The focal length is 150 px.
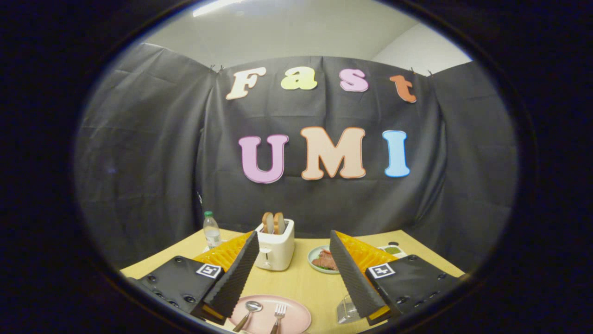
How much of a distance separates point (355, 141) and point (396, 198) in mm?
452

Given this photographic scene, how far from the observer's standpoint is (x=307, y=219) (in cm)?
81.8

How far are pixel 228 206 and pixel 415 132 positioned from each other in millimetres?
1299

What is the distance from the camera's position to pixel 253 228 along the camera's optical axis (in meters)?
0.823

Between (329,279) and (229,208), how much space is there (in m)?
0.728

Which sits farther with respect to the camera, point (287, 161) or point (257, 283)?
point (287, 161)

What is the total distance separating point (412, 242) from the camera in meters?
0.520

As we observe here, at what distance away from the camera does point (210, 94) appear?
0.839 meters

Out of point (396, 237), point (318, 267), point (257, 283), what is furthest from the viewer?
point (396, 237)

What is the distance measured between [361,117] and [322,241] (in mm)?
803

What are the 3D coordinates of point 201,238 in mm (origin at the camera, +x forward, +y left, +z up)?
(580, 499, -379)

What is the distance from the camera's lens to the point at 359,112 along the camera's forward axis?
0.775 m

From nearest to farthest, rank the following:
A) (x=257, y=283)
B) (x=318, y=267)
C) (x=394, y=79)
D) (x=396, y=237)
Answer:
1. (x=257, y=283)
2. (x=318, y=267)
3. (x=396, y=237)
4. (x=394, y=79)

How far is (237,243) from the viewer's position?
0.111m

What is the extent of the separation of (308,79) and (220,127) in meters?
0.676

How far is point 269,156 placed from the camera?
32.69 inches

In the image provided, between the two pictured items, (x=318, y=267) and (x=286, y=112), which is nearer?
(x=318, y=267)

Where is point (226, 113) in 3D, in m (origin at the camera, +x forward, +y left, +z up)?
(0.848, 0.482, 0.451)

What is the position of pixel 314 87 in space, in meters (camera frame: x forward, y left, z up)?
(0.794, -0.090, 0.600)

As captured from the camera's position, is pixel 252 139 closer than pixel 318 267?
No

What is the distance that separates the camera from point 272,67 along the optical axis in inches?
31.89

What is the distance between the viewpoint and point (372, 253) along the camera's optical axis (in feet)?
0.294

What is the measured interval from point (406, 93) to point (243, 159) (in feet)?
4.031
